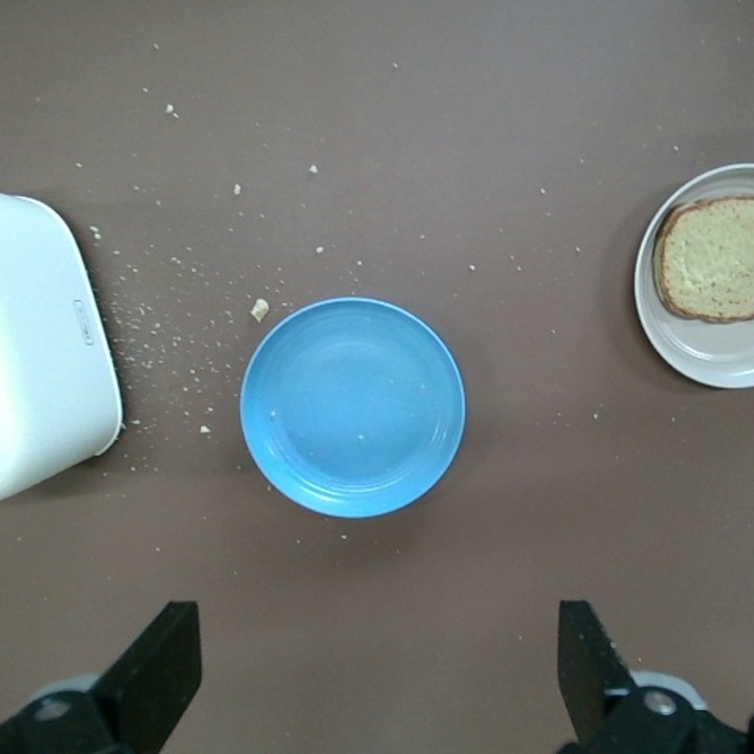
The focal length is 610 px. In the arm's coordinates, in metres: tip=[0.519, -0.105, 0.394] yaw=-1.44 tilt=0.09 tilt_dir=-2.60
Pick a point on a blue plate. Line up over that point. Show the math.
Blue plate: pixel (354, 388)
Going straight down, the gripper lands at: (392, 378)
Error right in the picture: about -0.035 m
Error up in the picture: about -0.010 m
Picture right, in the arm's axes = (cos(yaw), sin(yaw)) = (cos(-1.44), sin(-1.44)) = (0.130, -0.991)
Picture up, in the arm's axes = (-sin(yaw), cos(yaw)) = (0.991, 0.130)
Move = error right * picture right + error up * picture up = -0.035 * (0.130, -0.991) + (-0.010) * (0.991, 0.130) = (-0.014, 0.033) m
New position = tip + move = (0.519, -0.105) + (-0.014, 0.033) = (0.505, -0.072) m
Length of the move = sqrt((-0.014)^2 + 0.033^2) = 0.036 m
Already lined up (within 0.02 m)? 0.036 >= 0.02, so no
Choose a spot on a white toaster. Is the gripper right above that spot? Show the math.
White toaster: pixel (14, 380)
Going straight down, the gripper lands at: (392, 378)
Error right in the picture: about -0.252 m
Error up in the picture: about 0.027 m
Picture right, in the arm's axes = (cos(yaw), sin(yaw)) = (cos(-1.44), sin(-1.44)) = (0.130, -0.991)
Picture up, in the arm's axes = (-sin(yaw), cos(yaw)) = (0.991, 0.130)
Move = error right * picture right + error up * picture up = -0.252 * (0.130, -0.991) + 0.027 * (0.991, 0.130) = (-0.006, 0.253) m
New position = tip + move = (0.519, -0.105) + (-0.006, 0.253) = (0.513, 0.148) m
Length of the move = sqrt((-0.006)^2 + 0.253^2) = 0.253 m
Lined up (within 0.02 m)? 0.253 >= 0.02, so no
